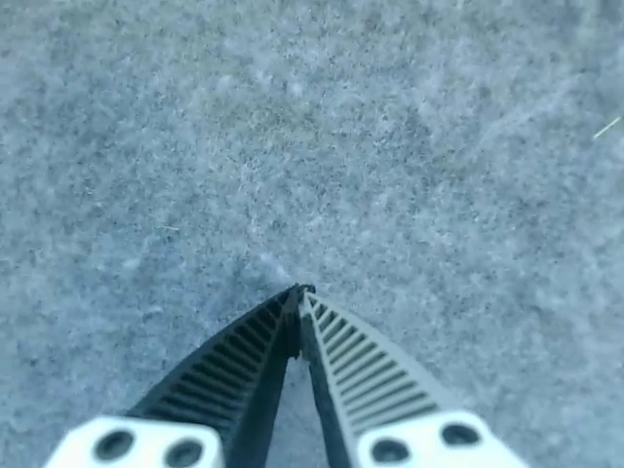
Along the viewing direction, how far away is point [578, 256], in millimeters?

123 mm, roughly.

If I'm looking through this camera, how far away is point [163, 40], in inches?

The depth is 6 in.

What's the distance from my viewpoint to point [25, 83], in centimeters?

I'd say 16 cm.

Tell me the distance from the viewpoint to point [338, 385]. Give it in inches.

Estimated at 3 in.

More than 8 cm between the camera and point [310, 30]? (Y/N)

Y

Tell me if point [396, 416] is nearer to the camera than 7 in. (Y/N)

Y

